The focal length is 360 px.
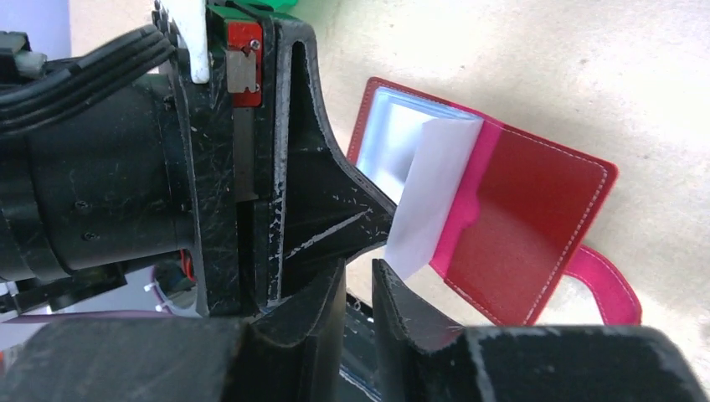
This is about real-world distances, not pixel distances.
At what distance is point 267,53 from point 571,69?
16.6 cm

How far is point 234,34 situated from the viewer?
82 mm

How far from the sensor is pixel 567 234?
0.568 feet

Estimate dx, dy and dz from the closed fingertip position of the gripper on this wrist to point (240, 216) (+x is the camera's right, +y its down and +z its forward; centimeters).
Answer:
(-3.7, -2.3, -3.1)

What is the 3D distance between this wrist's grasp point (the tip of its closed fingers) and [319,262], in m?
0.018

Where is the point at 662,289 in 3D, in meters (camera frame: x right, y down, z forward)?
(0.155, 0.043, 0.185)

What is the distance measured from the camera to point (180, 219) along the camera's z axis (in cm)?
10.4

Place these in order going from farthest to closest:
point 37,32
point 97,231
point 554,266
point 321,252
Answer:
point 37,32, point 554,266, point 321,252, point 97,231

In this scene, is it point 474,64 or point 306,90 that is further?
point 474,64

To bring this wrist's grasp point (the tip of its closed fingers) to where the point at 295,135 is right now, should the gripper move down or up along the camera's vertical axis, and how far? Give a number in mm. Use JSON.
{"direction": "up", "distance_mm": 49}

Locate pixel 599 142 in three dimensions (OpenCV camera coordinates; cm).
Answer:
(12.2, -3.3, 18.6)

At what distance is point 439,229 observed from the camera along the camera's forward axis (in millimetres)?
221

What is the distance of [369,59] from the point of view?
0.243 m

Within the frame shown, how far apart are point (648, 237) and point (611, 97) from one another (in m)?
0.074

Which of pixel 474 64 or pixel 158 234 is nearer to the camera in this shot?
pixel 158 234

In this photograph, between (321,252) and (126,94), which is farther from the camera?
(321,252)

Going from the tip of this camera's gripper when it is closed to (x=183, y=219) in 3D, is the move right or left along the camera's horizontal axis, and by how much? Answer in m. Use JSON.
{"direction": "left", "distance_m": 0.050}

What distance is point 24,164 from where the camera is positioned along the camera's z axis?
8.2 cm

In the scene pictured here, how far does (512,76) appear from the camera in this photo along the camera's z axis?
0.657 feet

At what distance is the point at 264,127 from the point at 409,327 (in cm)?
6.3

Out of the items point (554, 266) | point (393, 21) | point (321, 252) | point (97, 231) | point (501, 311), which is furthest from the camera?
point (393, 21)

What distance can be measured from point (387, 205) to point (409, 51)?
0.116 metres

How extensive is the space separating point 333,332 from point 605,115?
0.582 ft

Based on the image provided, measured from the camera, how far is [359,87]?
252 mm

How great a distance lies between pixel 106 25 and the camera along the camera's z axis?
39.8 cm

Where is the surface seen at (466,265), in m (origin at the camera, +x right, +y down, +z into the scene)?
(0.062, 0.036, 0.216)

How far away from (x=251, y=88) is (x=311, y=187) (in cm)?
5.2
